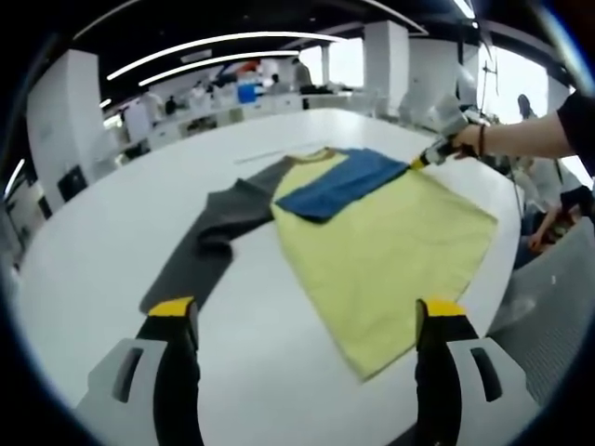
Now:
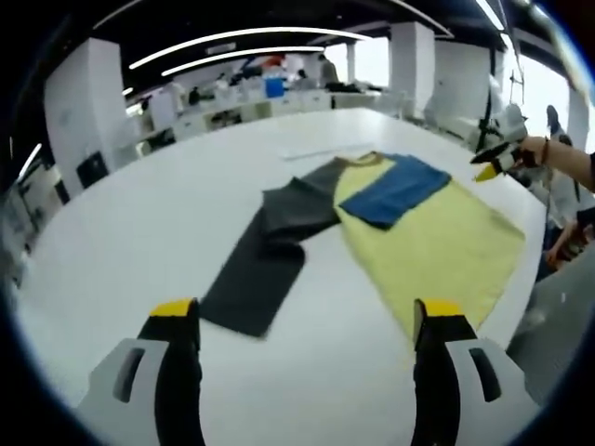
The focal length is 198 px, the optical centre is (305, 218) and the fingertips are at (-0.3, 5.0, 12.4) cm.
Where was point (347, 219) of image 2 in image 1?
[281, 215]
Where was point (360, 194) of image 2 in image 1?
[301, 190]
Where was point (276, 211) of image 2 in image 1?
[213, 211]
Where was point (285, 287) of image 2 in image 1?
[210, 286]
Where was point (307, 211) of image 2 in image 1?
[243, 210]
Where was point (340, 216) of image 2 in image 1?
[274, 213]
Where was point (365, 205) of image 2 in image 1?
[304, 200]
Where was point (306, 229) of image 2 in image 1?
[237, 228]
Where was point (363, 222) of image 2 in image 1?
[298, 217]
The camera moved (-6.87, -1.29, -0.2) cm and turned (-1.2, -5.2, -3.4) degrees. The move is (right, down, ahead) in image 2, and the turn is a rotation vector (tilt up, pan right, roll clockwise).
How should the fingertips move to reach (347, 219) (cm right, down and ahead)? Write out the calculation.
Same point in image 1: (281, 215)
Lens distortion: small
With the camera's turn undone = (281, 215) rotated by (1.2, 5.2, 3.4) degrees = (299, 210)
Parallax in x = 299 - 347 = -48 px
Pixels from centre = 299 - 305 = -6 px
Depth = (focal length * move right - pixels from centre * move ahead) / parallax = (198 * (-6.87) - (-6) * (-0.2)) / (-48) = (-1360.26 - 1.2) / (-48) = -1361.46 / (-48) = 28.4 cm
Right of the camera = (x - centre x) * depth / focal length = (347 - 305) * 28.4 / 198 = 6.0 cm
Down from the camera = (y - centre y) * depth / focal length = (219 - 218) * 28.4 / 198 = 0.1 cm
From the fingertips = (right, down, depth) - fingertips = (6.0, 0.1, 28.4) - (-0.3, 5.0, 12.4) = (6.3, -4.9, 16.0) cm
Between the fingers? no
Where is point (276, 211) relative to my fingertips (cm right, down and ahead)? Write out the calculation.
Same point in image 1: (213, 211)
Lens distortion: too large to triangulate
Depth by eye: about 29.9 cm
Right of the camera = (x - centre x) * depth / focal length = (276 - 305) * 29.9 / 198 = -4.4 cm
Down from the camera = (y - centre y) * depth / focal length = (211 - 218) * 29.9 / 198 = -1.1 cm
From the fingertips = (right, down, depth) - fingertips = (-4.4, -1.1, 29.9) - (-0.3, 5.0, 12.4) = (-4.1, -6.1, 17.5) cm
Between the fingers? no
